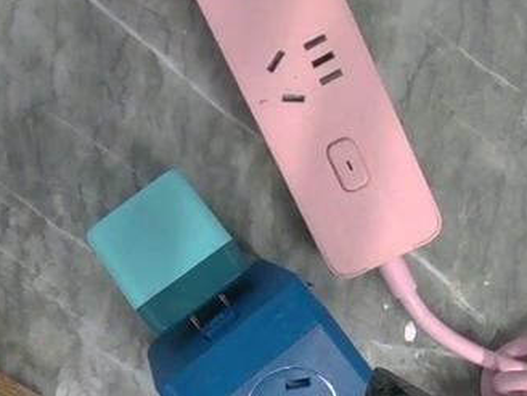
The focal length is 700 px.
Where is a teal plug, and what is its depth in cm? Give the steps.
Location: (169, 253)
Edges: (129, 201), (205, 303)
Span in the image = sqrt((205 - 129)^2 + (303 - 201)^2) = 127 px
Physical span ≈ 4.3 cm
Distance = focal length * physical span / span in the image = 700 * 4.3 / 127 = 23.7 cm
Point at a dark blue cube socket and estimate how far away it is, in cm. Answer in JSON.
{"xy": [259, 366], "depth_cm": 21.7}
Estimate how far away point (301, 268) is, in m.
0.278
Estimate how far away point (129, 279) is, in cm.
23.7
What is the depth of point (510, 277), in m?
0.289
